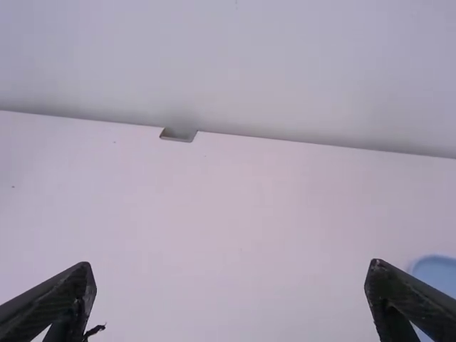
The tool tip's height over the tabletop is 22.7 centimetres.
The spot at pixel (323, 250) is 0.0 centimetres above the tabletop.
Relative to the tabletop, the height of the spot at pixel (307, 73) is 10.8 centimetres.
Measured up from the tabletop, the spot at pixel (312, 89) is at 8.2 centimetres.
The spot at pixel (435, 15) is 18.7 centimetres above the tabletop.
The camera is 32.0 centimetres above the tabletop.
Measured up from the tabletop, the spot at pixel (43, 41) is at 14.5 centimetres.
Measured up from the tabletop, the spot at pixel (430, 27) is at 17.4 centimetres.
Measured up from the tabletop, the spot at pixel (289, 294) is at 0.0 centimetres.
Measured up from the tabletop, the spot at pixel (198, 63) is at 11.7 centimetres.
